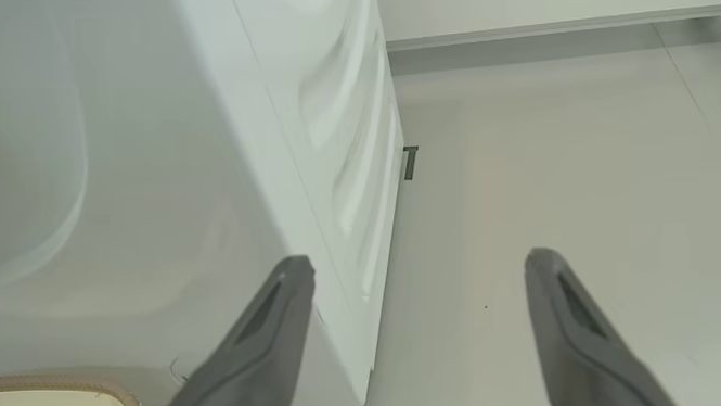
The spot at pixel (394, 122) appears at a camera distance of 0.725 meters.
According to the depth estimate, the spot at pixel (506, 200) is 0.698 meters from the camera.
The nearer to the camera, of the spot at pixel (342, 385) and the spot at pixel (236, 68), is the spot at pixel (236, 68).
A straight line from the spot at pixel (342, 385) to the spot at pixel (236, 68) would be 0.297 meters long.
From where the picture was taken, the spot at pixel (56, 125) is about 0.330 meters away.
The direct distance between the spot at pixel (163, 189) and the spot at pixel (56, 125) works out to 0.071 meters.
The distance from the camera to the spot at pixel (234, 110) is 0.289 meters.
